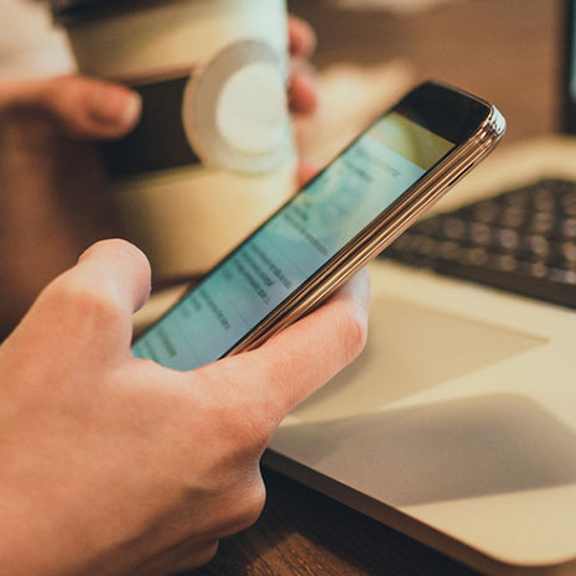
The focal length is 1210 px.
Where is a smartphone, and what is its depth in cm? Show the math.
Pixel: (327, 228)
Edge pixels: (160, 363), (482, 102)
Span in the image = √((482 - 160)² + (363 - 102)²) = 414 px
Real span ≈ 11.1 cm
Distance from the camera = focal length · real span / span in the image = 1210 · 11.1 / 414 = 32.4 cm
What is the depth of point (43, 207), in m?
0.491
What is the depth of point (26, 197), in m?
0.488
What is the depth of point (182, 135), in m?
0.400
